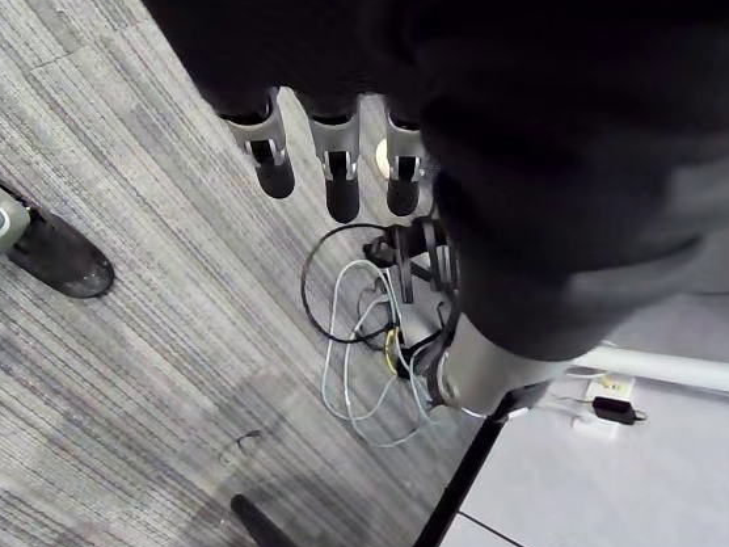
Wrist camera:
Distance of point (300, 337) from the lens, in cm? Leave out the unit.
66.2

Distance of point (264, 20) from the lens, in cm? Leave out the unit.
6.4

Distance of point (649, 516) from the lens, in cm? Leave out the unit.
62.3

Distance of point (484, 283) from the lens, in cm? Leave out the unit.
6.4

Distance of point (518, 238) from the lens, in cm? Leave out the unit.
5.5

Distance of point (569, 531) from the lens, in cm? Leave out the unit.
66.9

